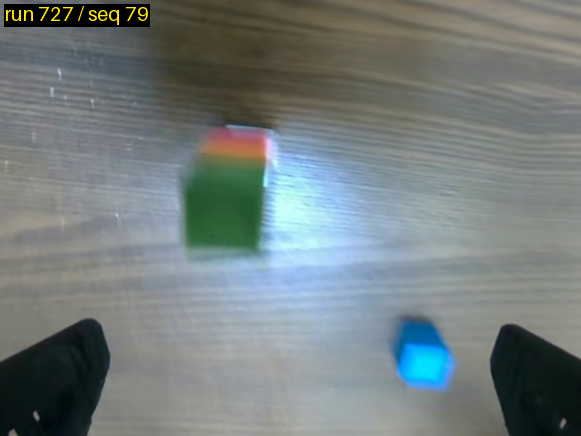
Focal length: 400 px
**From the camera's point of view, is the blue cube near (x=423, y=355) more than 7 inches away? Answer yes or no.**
yes

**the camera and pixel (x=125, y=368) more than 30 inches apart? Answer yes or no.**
no

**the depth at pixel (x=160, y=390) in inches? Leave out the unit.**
11.2

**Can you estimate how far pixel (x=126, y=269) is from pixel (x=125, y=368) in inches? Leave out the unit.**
3.2

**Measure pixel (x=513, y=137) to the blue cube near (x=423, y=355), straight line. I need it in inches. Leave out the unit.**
5.5

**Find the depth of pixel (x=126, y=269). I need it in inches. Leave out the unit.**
9.7

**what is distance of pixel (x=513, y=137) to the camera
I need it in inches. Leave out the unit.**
8.6

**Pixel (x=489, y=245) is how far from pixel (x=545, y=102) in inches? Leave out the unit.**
3.4

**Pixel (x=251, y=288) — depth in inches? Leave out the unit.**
10.0

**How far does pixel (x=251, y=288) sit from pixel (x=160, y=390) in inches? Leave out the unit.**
4.3

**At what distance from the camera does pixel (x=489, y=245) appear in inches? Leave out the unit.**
9.5

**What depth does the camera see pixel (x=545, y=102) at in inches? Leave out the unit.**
8.3

